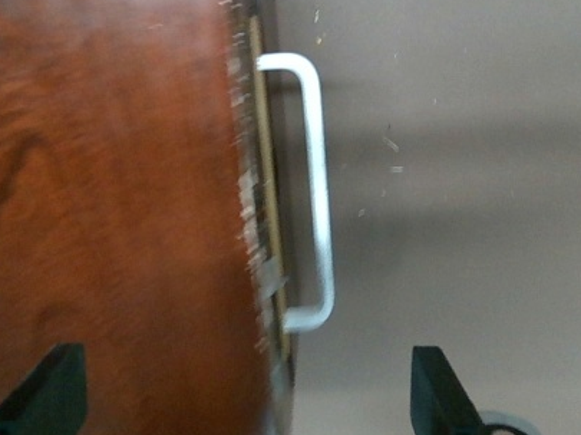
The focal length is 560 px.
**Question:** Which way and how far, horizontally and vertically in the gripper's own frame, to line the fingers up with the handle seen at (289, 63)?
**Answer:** Go 0.5 in right and 3.9 in up.

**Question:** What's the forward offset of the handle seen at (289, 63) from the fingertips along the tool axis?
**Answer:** Around 5.7 in forward.

